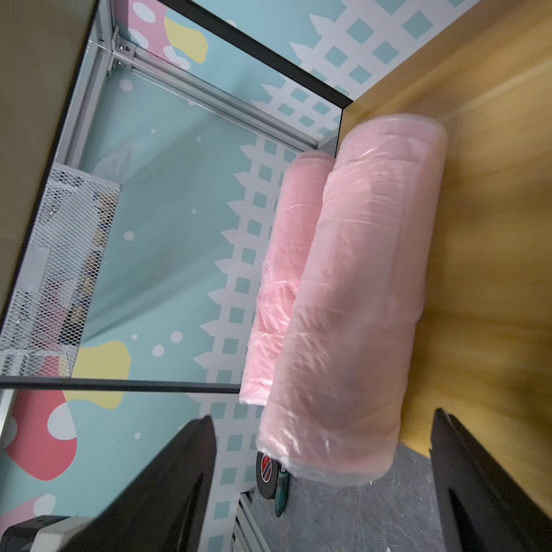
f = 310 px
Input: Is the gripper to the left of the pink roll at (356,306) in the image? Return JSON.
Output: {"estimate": true}
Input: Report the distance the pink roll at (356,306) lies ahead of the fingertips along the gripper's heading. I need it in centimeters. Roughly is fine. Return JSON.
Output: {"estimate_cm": 4}
